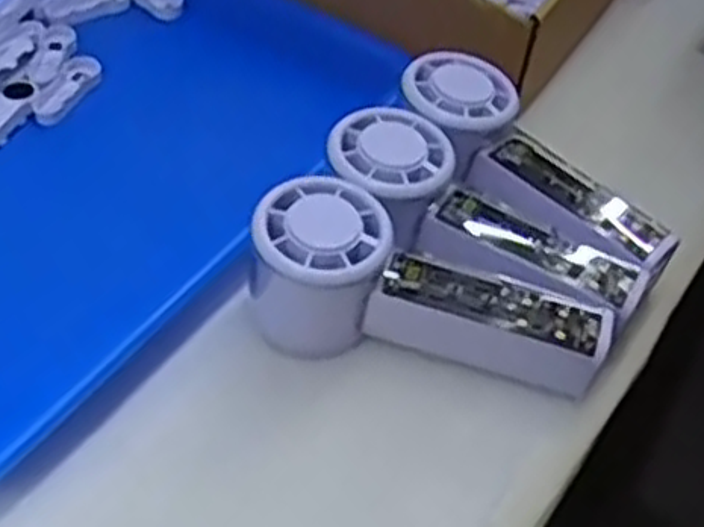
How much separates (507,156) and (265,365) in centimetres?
15.6

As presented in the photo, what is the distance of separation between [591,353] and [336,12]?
0.922 ft

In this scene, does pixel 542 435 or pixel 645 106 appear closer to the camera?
pixel 542 435

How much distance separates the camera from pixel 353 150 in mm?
441

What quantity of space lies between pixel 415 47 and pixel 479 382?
0.230 m

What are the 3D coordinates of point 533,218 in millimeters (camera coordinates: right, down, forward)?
(84, -21, 452)

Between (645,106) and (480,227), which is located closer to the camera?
(480,227)

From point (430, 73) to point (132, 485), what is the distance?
0.791ft

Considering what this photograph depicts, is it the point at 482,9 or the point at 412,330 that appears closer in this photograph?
the point at 412,330

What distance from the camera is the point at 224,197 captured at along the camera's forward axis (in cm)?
47.4

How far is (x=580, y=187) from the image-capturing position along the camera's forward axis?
0.465 metres

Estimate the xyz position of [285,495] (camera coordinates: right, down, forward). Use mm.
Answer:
(-26, 92, 389)

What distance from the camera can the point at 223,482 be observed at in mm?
387

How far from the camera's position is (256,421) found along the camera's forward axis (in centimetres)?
41.0

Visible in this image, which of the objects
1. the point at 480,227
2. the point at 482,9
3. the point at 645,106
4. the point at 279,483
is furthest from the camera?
the point at 645,106

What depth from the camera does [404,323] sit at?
41.8 centimetres

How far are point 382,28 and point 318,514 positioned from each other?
11.91 inches

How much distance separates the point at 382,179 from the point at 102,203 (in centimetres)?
14.6

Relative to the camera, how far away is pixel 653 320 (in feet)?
1.513

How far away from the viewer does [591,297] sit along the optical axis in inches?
16.41

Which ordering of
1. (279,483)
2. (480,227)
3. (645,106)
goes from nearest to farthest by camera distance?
(279,483), (480,227), (645,106)

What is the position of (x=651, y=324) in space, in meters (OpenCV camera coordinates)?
(0.141, 0.029, 0.459)

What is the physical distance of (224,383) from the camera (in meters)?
0.416
